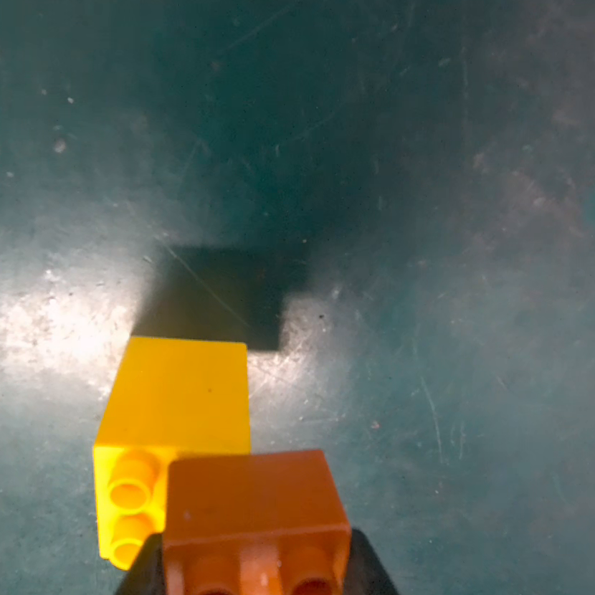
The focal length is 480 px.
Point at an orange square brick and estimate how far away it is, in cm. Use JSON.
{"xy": [257, 530], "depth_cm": 7.3}
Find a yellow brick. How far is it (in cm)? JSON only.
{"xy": [176, 413], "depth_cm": 10.4}
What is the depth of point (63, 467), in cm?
15.0
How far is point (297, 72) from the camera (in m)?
0.105
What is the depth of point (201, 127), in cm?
10.9
